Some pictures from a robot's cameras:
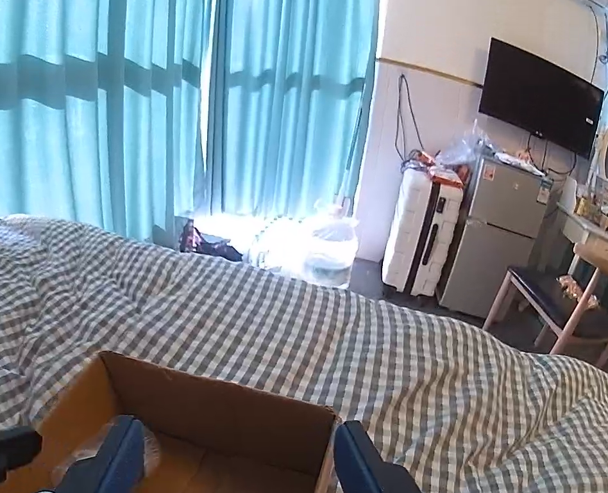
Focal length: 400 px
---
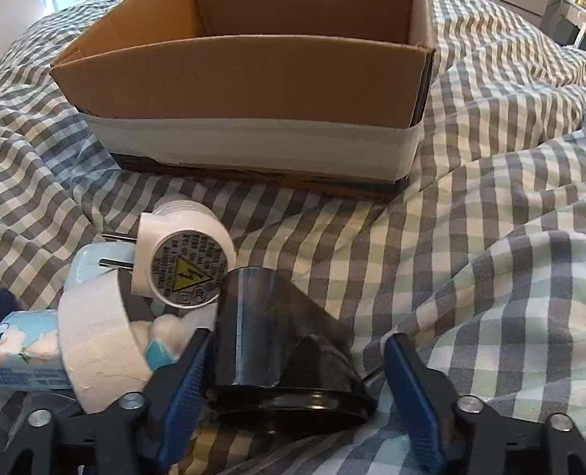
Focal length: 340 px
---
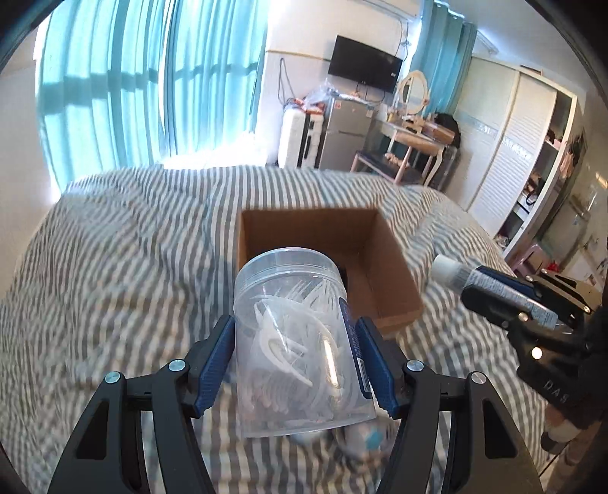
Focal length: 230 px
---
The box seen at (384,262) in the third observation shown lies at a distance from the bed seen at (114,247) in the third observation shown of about 43.2 cm.
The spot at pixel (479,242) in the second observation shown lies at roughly 14.8 cm from the camera.
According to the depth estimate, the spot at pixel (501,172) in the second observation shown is 16.8 cm from the camera.
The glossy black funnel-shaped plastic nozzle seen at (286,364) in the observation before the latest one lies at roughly 9.6 cm from the camera.
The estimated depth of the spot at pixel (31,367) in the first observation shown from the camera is 38.0 cm.
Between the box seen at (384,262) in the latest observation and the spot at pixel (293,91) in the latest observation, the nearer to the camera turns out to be the box seen at (384,262) in the latest observation.
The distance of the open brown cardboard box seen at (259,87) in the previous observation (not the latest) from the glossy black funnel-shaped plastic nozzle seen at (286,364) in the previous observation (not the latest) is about 11.6 cm.
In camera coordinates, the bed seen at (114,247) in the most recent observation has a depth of 29.6 cm.
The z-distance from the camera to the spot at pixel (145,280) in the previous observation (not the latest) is 12.4 cm.
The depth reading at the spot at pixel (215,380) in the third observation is 7.9 cm.
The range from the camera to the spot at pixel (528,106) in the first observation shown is 179.6 cm.
